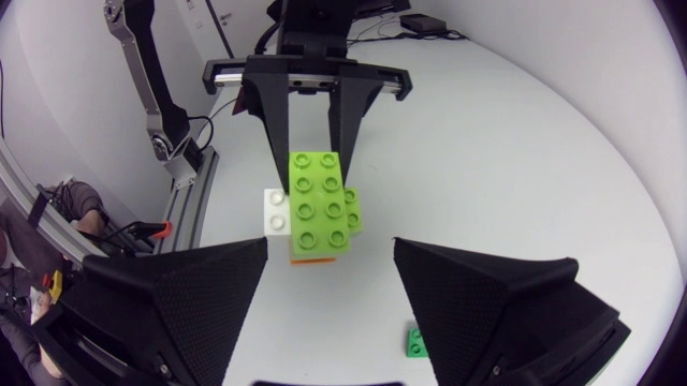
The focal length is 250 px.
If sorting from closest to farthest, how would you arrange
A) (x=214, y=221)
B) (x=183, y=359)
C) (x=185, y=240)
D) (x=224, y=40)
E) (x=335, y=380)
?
(x=183, y=359) → (x=335, y=380) → (x=185, y=240) → (x=214, y=221) → (x=224, y=40)

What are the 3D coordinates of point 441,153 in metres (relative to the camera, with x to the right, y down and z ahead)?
(0.174, -0.044, 0.370)

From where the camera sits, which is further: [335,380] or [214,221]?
[214,221]

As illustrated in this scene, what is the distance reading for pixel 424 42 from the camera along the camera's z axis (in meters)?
0.746

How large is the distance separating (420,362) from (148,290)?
0.253 m

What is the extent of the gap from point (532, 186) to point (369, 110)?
1.152ft

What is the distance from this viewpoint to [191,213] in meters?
0.371

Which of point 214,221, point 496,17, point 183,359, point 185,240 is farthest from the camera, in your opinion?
point 496,17

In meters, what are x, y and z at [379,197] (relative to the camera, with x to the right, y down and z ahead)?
(0.064, 0.024, 0.343)

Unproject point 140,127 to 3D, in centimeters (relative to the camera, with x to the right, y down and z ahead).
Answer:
(-134.3, -37.1, 126.5)

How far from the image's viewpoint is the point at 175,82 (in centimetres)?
175.2

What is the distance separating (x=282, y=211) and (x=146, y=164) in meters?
1.703

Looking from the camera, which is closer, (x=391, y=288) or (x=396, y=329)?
(x=396, y=329)

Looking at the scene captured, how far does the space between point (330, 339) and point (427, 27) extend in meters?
1.015

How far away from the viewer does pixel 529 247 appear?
0.227 m

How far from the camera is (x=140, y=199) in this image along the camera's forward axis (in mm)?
1192

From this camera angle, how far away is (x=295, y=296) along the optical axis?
0.888ft

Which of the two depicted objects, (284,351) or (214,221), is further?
(214,221)

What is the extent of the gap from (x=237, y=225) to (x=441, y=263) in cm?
35.8

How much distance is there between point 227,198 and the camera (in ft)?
1.387

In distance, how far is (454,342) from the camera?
6.0cm

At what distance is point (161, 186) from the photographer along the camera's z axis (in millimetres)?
1420

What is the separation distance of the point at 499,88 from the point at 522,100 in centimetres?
6.8
